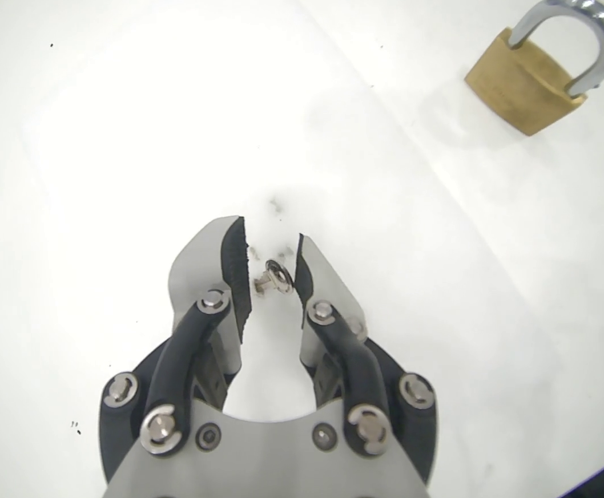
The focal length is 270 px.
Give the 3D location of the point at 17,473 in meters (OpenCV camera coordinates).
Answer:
(-0.234, 0.188, 0.181)

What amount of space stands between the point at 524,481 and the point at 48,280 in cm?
32.4

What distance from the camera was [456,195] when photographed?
0.485 ft

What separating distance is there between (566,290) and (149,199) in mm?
240

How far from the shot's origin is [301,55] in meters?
0.156

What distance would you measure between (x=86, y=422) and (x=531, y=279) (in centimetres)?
29.1

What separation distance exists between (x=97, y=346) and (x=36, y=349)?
58mm

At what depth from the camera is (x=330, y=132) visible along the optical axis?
15.5 cm

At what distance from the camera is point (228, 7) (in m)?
0.161

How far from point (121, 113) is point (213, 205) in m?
0.095

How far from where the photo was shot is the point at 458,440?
148 millimetres

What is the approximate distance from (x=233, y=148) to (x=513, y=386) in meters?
0.202

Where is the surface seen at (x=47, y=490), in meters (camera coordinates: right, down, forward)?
(-0.199, 0.193, 0.178)

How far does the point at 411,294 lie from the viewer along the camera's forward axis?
15.0 centimetres

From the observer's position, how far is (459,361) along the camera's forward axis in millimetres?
148

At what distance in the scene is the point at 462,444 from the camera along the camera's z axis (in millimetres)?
148

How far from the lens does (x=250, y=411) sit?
0.525 ft

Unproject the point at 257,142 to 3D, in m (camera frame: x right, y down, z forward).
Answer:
(-0.026, -0.063, 0.159)
